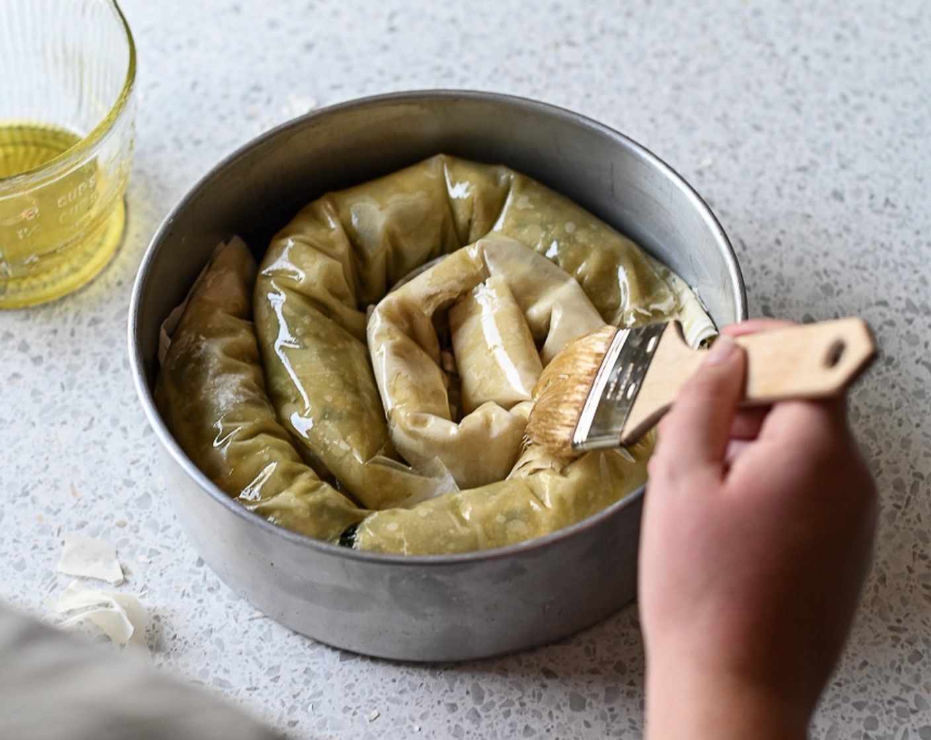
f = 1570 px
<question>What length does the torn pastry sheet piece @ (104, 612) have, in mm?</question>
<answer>Around 36 mm long.</answer>
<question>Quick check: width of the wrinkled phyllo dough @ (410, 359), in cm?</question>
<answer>I'd put it at 20.5 cm.</answer>
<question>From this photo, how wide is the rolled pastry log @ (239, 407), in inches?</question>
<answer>Maybe 1.5 in.</answer>
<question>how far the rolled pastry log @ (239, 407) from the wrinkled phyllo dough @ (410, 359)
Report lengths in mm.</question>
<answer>Looks like 71 mm.</answer>
